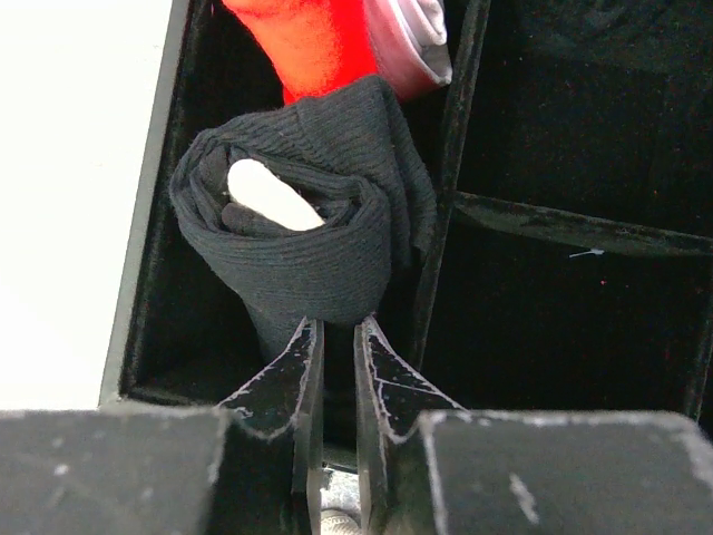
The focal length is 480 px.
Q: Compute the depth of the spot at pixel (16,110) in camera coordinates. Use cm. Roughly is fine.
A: Close to 22 centimetres.
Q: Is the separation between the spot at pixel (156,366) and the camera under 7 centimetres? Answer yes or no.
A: no
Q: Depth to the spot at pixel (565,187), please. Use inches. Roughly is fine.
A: Maybe 8 inches.
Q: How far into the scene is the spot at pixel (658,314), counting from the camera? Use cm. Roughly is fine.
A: The depth is 17 centimetres.
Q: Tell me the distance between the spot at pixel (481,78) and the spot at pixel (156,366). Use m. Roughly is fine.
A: 0.16 metres or so.
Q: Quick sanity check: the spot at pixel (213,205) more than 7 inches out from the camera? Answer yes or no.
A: no
